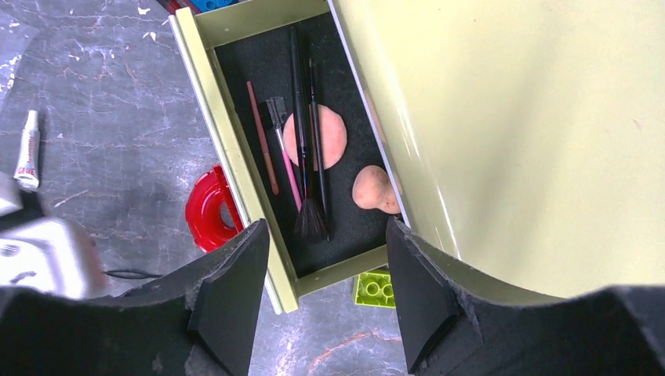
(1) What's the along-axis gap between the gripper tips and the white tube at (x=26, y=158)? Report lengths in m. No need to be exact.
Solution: About 0.13m
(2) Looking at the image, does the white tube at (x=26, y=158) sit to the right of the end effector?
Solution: No
